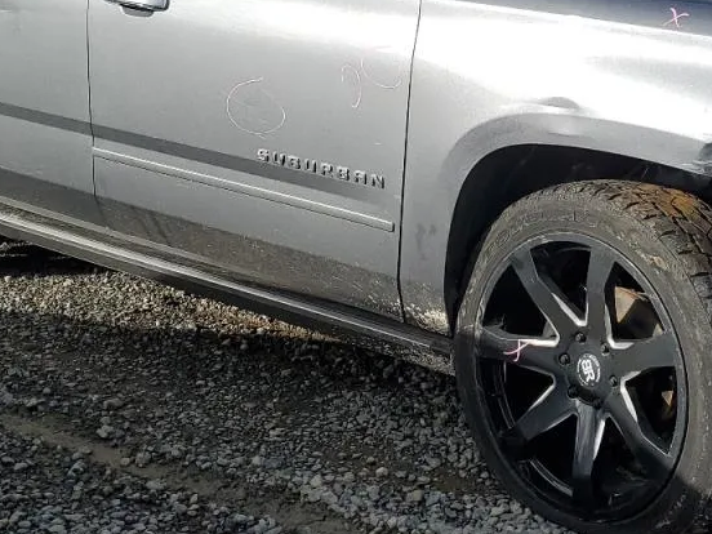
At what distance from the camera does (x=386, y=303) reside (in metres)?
3.49

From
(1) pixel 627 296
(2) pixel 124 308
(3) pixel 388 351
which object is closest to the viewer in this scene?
(1) pixel 627 296

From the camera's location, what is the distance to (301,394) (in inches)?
159

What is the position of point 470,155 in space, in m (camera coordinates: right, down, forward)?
(0.28, -0.27, 3.10)

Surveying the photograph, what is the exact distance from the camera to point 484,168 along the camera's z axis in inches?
124

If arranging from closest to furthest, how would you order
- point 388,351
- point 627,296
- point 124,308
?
point 627,296
point 388,351
point 124,308

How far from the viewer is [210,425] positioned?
381 cm

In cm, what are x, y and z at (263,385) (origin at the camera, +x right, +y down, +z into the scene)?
(-28, 36, 411)

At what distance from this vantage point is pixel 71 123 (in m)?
4.09

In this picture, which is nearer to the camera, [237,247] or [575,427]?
[575,427]

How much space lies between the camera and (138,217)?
160 inches

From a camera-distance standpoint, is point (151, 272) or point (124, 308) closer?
point (151, 272)

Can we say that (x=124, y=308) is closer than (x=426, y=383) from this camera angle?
No

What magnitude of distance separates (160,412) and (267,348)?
623mm

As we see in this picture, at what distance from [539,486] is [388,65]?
1.11 m

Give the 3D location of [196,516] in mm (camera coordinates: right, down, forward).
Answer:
(-379, 598, 3241)

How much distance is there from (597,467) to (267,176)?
1192mm

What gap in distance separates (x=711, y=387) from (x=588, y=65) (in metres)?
0.76

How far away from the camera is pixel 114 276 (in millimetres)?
5378

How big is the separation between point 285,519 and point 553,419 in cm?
69

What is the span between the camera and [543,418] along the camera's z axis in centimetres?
314

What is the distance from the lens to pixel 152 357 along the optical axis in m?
4.39

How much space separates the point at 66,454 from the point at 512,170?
1.44m
